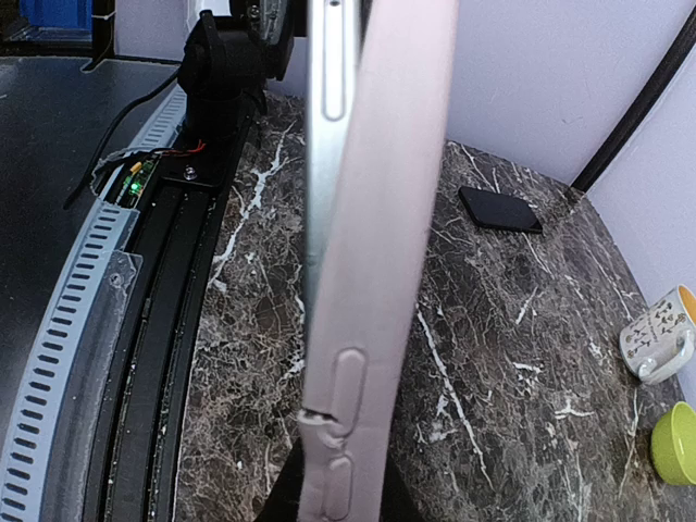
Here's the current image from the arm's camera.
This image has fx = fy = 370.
- If I'm looking through this camera, how far away is the spot at <431, 263>? (Unit: cm) Answer in JSON.
- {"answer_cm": 39.2}
- Is the distance from the camera to the spot at <165, 104> smaller than the distance from the camera to the spot at <181, 191>? Answer in JSON.
- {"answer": false}
- depth of the spot at <452, 186>
(Unit: cm) Answer in JSON.
- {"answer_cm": 50.8}
- Distance of the spot at <605, 397> from camera < 20cm? Answer in JSON.
- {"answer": false}
- How long would a straight line from the spot at <633, 107> to the spot at <431, 263> be? (Unit: cm) Answer in JSON.
- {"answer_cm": 65.4}
- If I'm looking through this camera, how far away is the spot at <633, 107>? (Unit: cm) Answer in JSON.
- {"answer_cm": 57.5}
- depth of the spot at <500, 77>
(Unit: cm) Answer in JSON.
- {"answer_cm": 56.6}
- In three-dimensional space, how far apart are the spot at <165, 104> and the spot at <500, 77>? (Unit: cm) Answer in JSON.
- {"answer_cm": 55.1}
